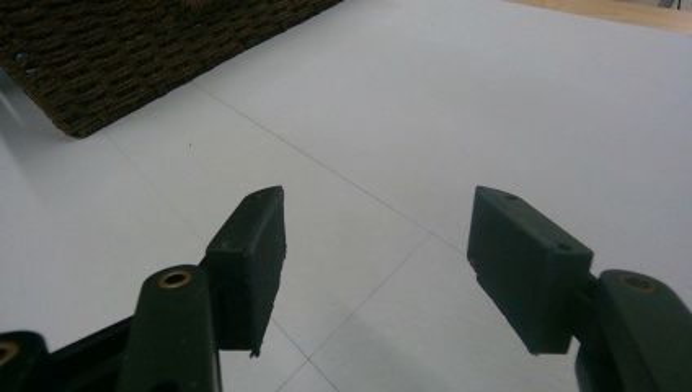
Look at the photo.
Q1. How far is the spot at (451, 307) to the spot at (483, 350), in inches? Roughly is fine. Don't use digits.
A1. One inch

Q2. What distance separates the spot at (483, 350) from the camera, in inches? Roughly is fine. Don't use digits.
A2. Six inches

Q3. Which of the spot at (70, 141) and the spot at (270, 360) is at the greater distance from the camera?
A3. The spot at (70, 141)

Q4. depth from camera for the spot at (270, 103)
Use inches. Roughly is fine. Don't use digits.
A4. Twelve inches

